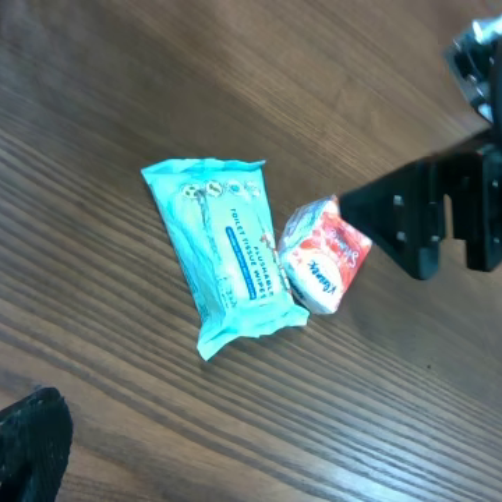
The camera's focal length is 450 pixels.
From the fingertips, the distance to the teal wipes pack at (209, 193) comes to 21.0 centimetres.
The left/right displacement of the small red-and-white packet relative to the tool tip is 1.3 centimetres right.
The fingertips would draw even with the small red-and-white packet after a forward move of 21.3 centimetres.
